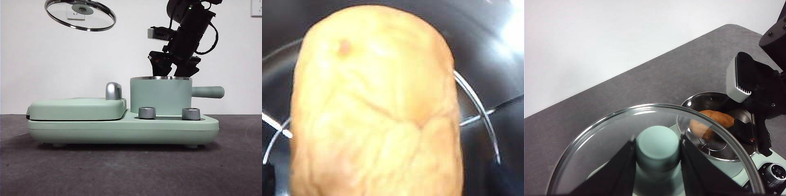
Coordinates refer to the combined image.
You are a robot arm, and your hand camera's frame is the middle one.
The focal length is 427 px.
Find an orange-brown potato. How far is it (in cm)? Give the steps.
Location: (377, 152)
Edge pixels: (291, 153), (461, 153)
Size in the image = 461 - 291 = 170 px
Physical size ≈ 4.4 cm
Distance from the camera = focal length * physical size / size in the image = 427 * 4.4 / 170 = 11.1 cm
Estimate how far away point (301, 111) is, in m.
0.110
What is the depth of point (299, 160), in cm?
10.6
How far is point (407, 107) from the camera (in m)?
0.107
